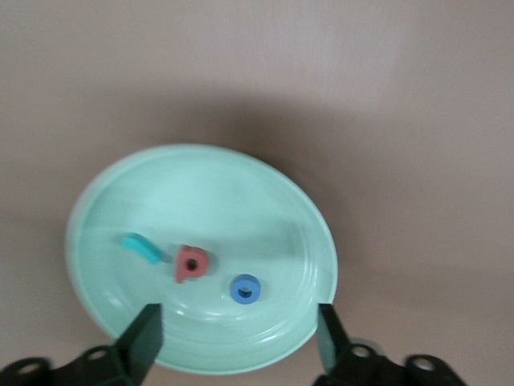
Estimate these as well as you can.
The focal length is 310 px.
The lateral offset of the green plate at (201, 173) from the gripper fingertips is 0.031 metres left.
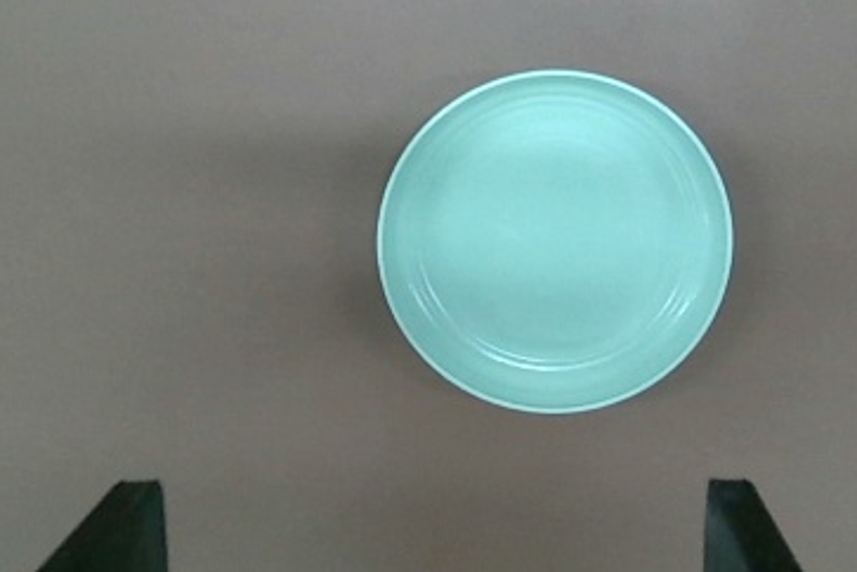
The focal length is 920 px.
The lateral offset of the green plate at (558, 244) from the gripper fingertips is 0.046 metres right.
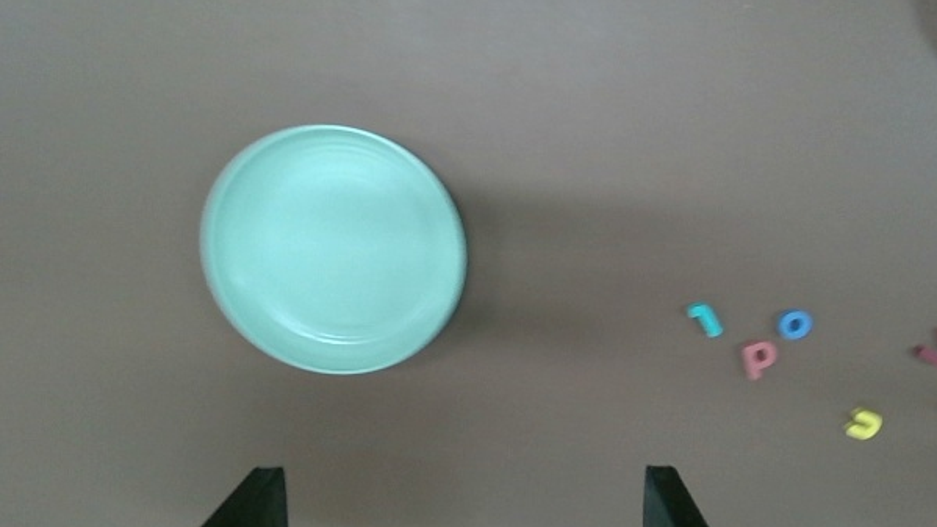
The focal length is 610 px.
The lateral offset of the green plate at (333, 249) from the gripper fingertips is 0.127 metres left.
